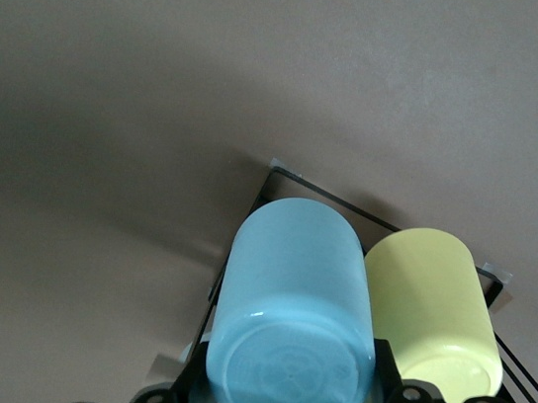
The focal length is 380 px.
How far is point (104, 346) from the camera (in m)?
0.353
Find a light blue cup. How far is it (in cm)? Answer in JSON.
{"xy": [291, 354], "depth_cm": 13.0}
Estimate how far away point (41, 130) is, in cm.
29.0
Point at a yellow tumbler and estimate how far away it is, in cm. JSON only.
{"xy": [429, 309], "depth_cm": 19.7}
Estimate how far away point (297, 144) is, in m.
0.303
